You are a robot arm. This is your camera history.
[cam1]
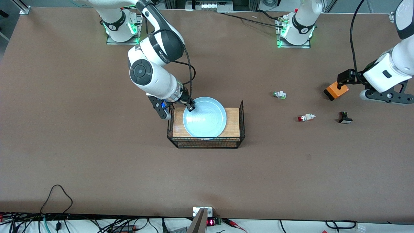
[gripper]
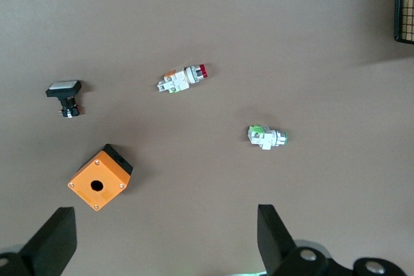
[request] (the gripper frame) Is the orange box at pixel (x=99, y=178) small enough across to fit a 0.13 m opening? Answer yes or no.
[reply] yes
